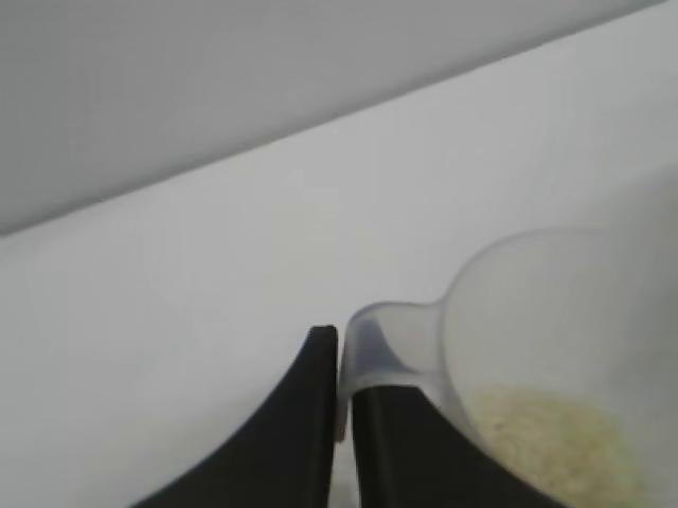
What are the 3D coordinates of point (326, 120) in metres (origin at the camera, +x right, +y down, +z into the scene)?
(-0.013, -0.085, 0.386)

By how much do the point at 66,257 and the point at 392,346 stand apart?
8.49 inches

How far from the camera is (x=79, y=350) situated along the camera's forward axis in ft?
0.92

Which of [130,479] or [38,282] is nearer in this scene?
[130,479]

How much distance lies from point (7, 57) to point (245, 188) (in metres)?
0.14

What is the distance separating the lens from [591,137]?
32.6cm

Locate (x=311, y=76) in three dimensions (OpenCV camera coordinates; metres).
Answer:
(-0.022, -0.108, 0.363)

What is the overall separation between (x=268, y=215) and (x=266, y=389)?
0.12 metres

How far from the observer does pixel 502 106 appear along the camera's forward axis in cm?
37.0

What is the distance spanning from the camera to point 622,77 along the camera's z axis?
0.37 metres

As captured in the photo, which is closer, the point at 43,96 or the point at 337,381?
the point at 337,381

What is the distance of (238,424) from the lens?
234 millimetres

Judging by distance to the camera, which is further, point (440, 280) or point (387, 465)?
point (440, 280)

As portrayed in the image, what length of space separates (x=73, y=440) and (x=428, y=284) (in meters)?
0.18

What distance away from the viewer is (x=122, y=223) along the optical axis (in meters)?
0.35

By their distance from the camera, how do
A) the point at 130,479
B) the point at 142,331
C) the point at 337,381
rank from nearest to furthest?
the point at 337,381 < the point at 130,479 < the point at 142,331

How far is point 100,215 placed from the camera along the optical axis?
0.36 metres

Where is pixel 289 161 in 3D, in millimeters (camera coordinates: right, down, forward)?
(-38, -53, 367)

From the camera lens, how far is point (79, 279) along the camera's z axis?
0.32m

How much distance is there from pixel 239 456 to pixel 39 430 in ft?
0.74

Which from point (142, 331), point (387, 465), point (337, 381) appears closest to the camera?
point (387, 465)

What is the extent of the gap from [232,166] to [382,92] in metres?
0.12

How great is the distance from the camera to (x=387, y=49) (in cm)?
37.0
